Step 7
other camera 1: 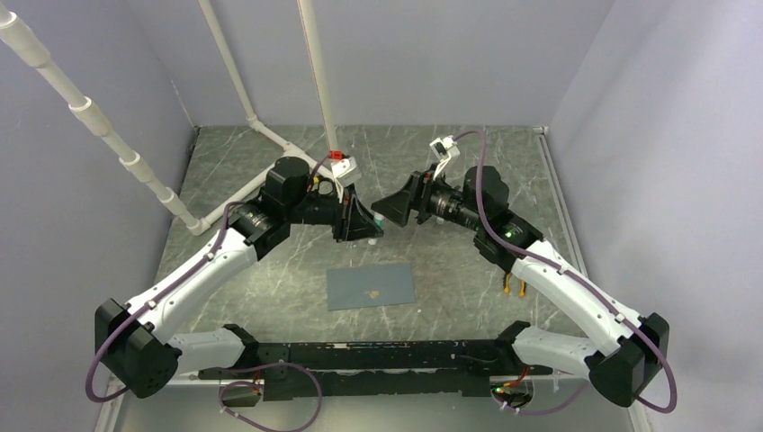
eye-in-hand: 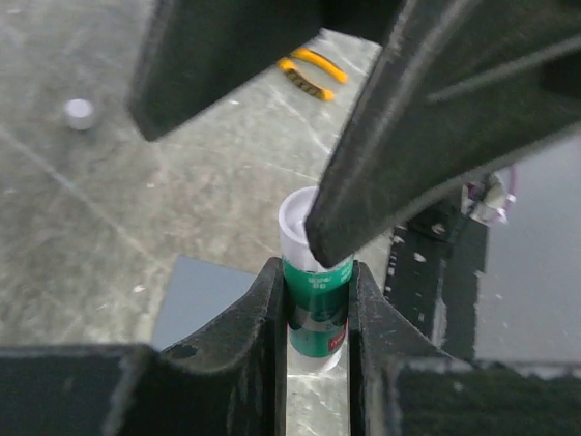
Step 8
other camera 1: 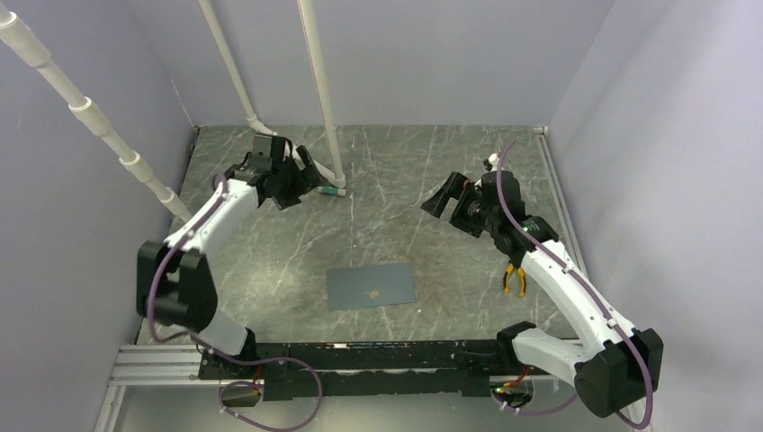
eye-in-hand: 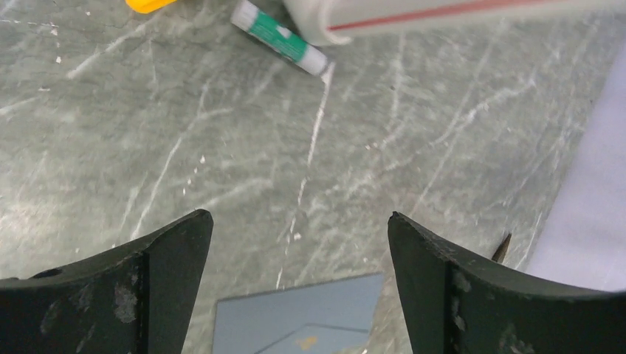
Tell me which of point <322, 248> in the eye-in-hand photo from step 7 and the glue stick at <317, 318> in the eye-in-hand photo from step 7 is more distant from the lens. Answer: the glue stick at <317, 318> in the eye-in-hand photo from step 7
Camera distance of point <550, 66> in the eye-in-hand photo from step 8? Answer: 0.485 m
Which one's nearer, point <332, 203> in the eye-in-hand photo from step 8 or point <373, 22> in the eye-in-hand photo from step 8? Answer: point <373, 22> in the eye-in-hand photo from step 8
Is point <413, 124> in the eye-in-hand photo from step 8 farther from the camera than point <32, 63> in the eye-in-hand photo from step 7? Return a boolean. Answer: false
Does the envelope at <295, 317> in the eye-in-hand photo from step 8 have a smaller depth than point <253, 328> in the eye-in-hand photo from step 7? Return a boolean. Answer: false
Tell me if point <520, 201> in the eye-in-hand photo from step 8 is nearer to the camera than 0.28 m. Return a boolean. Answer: false
